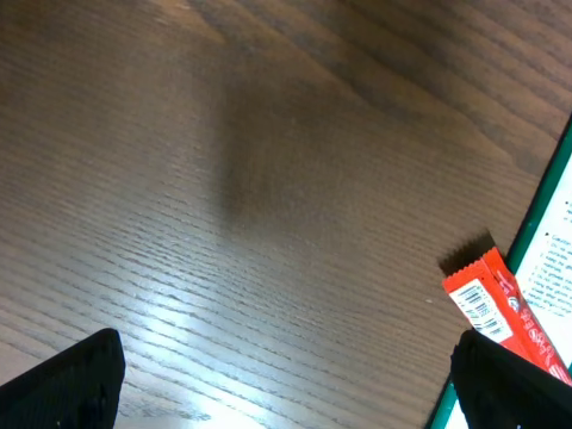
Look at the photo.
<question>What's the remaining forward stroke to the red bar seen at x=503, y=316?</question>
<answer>7.8 cm</answer>
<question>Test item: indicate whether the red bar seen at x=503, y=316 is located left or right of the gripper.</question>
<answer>right</answer>
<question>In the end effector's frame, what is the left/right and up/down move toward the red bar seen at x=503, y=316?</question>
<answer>right by 10.8 cm, down by 5.6 cm</answer>
